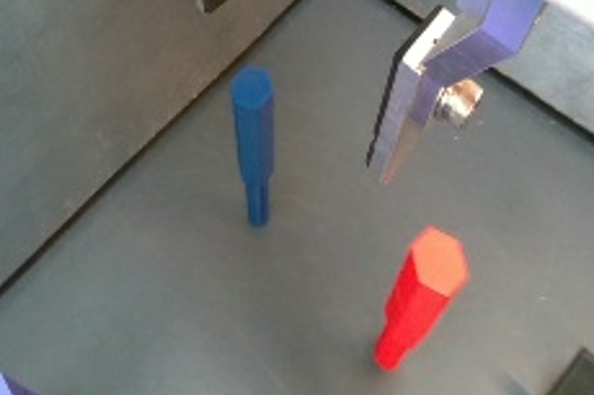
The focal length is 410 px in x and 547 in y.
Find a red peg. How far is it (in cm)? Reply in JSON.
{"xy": [432, 272], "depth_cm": 16.0}
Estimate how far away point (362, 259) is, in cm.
27.1
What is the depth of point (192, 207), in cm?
29.1
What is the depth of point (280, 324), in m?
0.252
